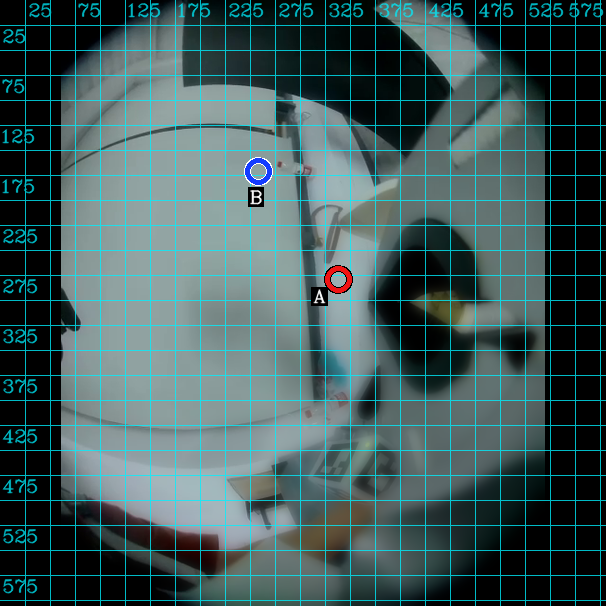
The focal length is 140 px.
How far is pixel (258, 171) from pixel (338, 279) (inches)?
approx 28.2 inches
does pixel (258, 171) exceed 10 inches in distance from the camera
Yes
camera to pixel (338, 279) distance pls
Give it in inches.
Approximately 24.9 inches.
